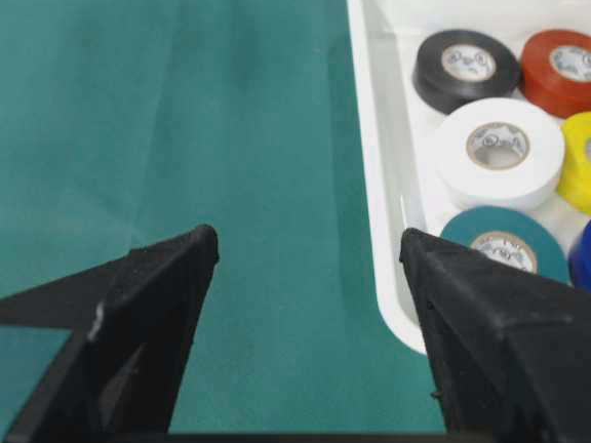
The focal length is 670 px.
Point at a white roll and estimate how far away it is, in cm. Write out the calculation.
Position in the image: (500, 149)
Opposite edges: (436, 154), (563, 154)
Apparent size = 563 - 436 = 127 px
Physical size ≈ 7.3 cm
Depth = focal length × physical size / apparent size = 670 × 7.3 / 127 = 38.5 cm
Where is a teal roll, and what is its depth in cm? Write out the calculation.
Position in the image: (505, 234)
Opposite edges: (455, 217), (565, 257)
Apparent size = √((565 - 455)² + (257 - 217)²) = 117 px
Physical size ≈ 6.3 cm
Depth = focal length × physical size / apparent size = 670 × 6.3 / 117 = 36.1 cm
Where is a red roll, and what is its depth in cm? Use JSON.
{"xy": [573, 75], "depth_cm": 45.3}
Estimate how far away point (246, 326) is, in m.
0.352
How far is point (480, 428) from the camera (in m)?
0.116
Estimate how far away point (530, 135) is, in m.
0.395
